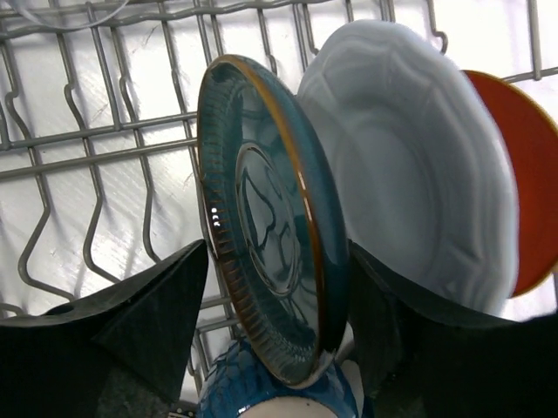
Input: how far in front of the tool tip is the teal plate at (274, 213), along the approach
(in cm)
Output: 1.4
